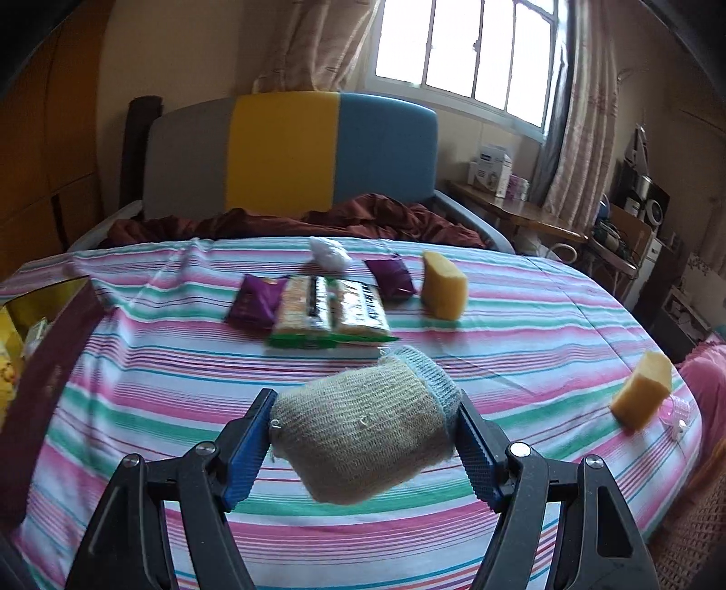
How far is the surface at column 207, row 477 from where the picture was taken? About 6 centimeters from the camera.
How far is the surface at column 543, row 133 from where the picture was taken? About 111 centimeters from the camera.
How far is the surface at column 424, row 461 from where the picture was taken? About 9 centimeters from the camera.
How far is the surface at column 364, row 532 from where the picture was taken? About 12 centimeters from the camera.
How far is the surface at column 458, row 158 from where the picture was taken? About 117 centimeters from the camera.
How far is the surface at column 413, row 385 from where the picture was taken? About 10 centimeters from the camera.
